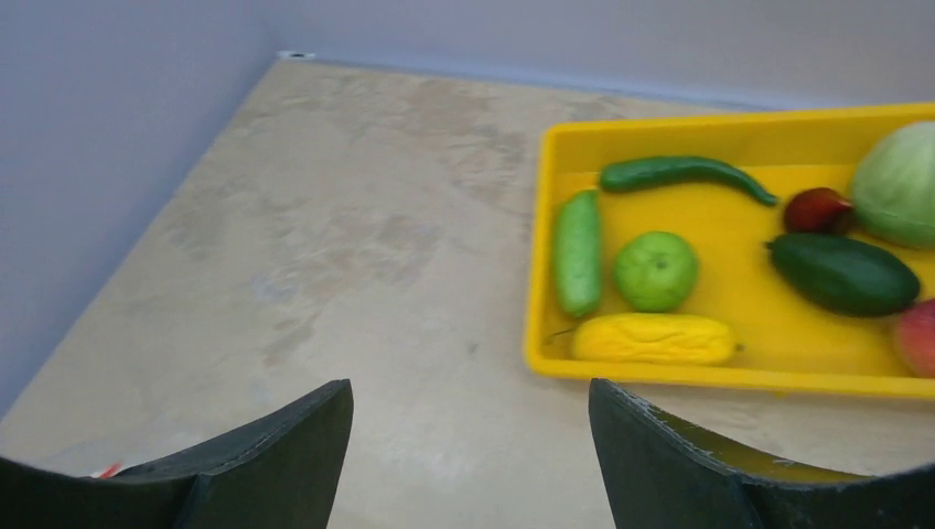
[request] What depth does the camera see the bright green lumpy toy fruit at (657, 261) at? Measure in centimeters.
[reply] 37.4 cm
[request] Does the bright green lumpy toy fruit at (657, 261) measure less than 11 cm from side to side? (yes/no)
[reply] yes
